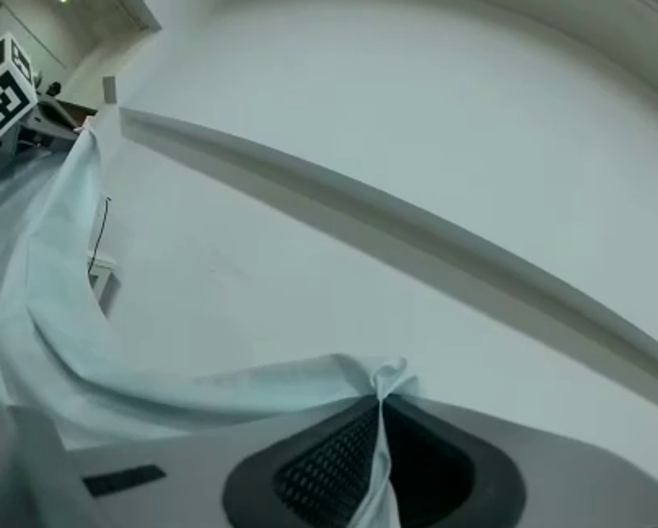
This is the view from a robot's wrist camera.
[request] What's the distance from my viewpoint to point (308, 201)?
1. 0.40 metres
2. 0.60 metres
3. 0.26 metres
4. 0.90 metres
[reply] 4.
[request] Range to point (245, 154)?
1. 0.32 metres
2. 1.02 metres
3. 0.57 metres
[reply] 2.
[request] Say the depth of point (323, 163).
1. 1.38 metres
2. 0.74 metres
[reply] 2.
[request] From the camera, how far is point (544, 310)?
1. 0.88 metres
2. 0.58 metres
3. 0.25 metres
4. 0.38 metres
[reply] 2.
